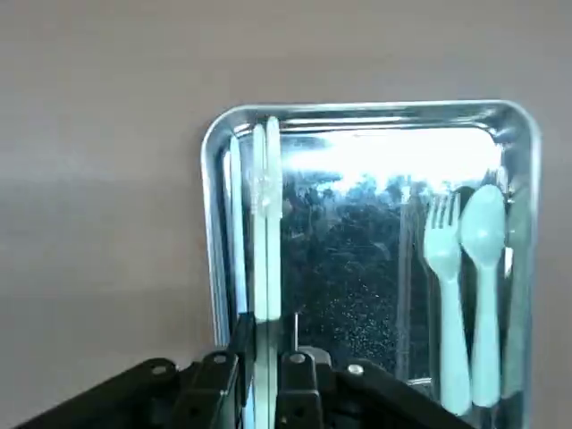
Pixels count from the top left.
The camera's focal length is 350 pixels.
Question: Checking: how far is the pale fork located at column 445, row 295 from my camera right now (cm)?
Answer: 23.4

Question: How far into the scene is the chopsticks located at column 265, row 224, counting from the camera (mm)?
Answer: 162

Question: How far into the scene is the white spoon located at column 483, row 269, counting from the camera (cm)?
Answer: 23.5

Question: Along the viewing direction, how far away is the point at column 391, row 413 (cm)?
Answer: 8.6

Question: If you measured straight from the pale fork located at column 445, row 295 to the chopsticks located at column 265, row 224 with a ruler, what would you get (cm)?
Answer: 14.6

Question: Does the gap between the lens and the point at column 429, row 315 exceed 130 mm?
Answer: Yes

